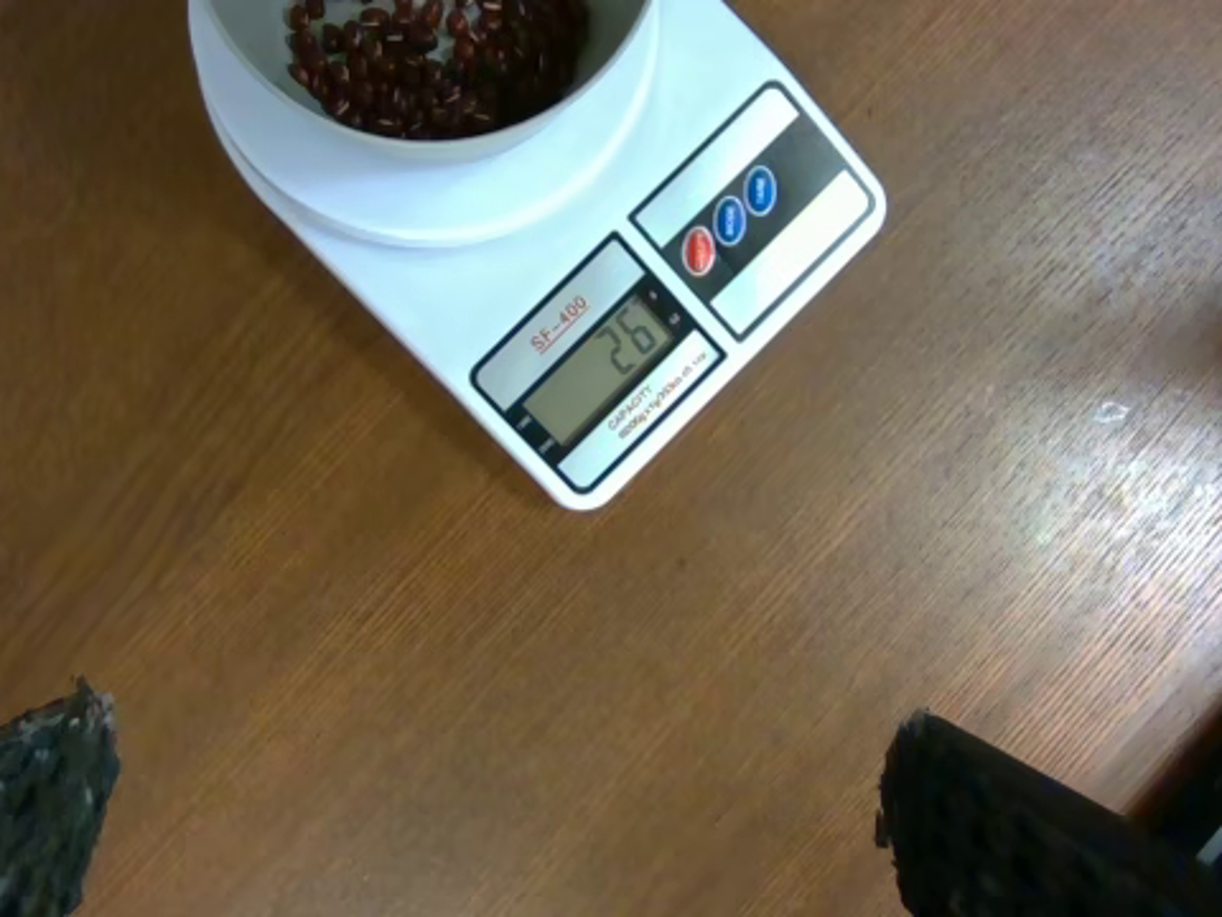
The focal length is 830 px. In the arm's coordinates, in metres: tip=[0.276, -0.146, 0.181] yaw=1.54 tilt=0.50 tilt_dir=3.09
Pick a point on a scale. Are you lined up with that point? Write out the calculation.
Scale: pixel (581, 268)
Going straight down, the gripper lands at: (501, 580)
Gap right in the image ≈ 0.026 m
Gap up in the image ≈ 0.103 m
Image right, in the arm's axes = (cos(yaw), sin(yaw)) = (cos(1.54), sin(1.54)) = (0.031, 1.000)
Image up, in the arm's axes = (-sin(yaw), cos(yaw)) = (-1.000, 0.031)
Move = gap right · image right + gap up · image up = 0.026 · (0.031, 1.000) + 0.103 · (-1.000, 0.031) = (-0.102, 0.029) m
New position = tip + move = (0.276, -0.146) + (-0.102, 0.029) = (0.174, -0.117) m
Length of the move = √((-0.102)² + 0.029²) = 0.106 m
Lined up (within 0.02 m)? 0.106 ≥ 0.02, so no
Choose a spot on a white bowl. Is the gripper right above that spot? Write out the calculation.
White bowl: pixel (253, 49)
Going straight down, the gripper lands at: (501, 580)
Gap right in the image ≈ -0.067 m
Gap up in the image ≈ 0.146 m
Image right, in the arm's axes = (cos(yaw), sin(yaw)) = (cos(1.54), sin(1.54)) = (0.031, 1.000)
Image up, in the arm's axes = (-sin(yaw), cos(yaw)) = (-1.000, 0.031)
Move = gap right · image right + gap up · image up = -0.067 · (0.031, 1.000) + 0.146 · (-1.000, 0.031) = (-0.148, -0.062) m
New position = tip + move = (0.276, -0.146) + (-0.148, -0.062) = (0.128, -0.208) m
Length of the move = √((-0.148)² + (-0.062)²) = 0.160 m
Lined up (within 0.02 m)? 0.160 ≥ 0.02, so no
